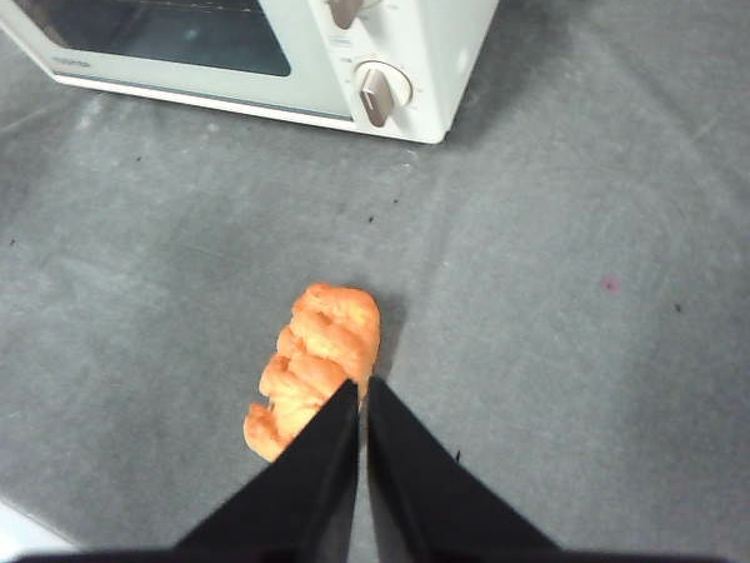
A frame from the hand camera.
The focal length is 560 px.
Should you shift left or right to be lined up with the bread? Answer in a sentence.
That's left.
find the forward offset of the bread from the fingertips along the approach axis
Report lengths in millimeters. Tell me briefly.
178 millimeters or so.
